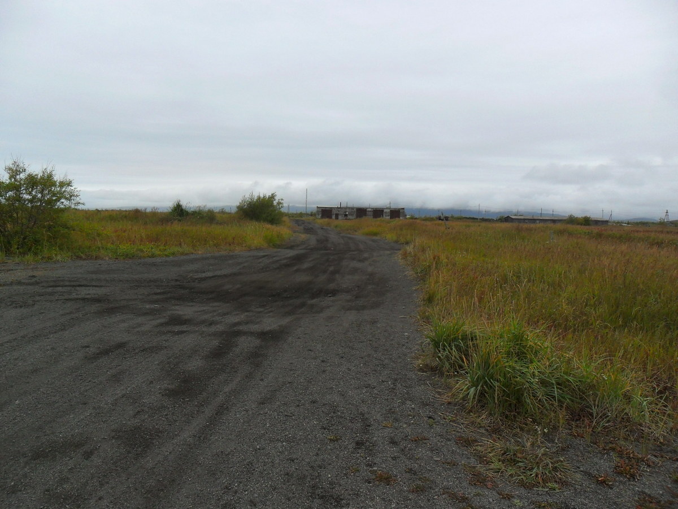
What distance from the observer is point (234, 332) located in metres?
5.96

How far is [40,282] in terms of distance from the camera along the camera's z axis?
8672 mm

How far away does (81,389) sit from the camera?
153 inches

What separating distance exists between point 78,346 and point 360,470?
4.06 metres

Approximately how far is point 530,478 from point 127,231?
17.8 m

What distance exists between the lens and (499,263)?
10234 millimetres

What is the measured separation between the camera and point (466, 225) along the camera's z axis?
3919 cm

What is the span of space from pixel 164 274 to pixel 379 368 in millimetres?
8140

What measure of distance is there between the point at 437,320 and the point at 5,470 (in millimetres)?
4415

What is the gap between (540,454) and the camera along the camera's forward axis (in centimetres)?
292

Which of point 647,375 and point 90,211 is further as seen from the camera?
point 90,211

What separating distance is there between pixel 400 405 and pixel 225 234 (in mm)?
16999

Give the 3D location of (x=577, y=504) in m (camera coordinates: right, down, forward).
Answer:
(1.48, 1.55, 2.50)

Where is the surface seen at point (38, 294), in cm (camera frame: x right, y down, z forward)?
(-562, 76, 755)

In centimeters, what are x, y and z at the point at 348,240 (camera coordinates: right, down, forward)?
(66, -96, 2678)

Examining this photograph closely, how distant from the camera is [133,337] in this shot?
215 inches

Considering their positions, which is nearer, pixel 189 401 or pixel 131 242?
pixel 189 401

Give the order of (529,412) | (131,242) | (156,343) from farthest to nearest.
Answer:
(131,242)
(156,343)
(529,412)

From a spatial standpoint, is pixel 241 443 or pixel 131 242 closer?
pixel 241 443

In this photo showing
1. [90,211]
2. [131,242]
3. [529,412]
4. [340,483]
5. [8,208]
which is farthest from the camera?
[90,211]

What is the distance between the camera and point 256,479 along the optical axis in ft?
8.73

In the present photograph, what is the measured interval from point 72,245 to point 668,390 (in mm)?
15350

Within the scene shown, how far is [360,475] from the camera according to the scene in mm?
2732
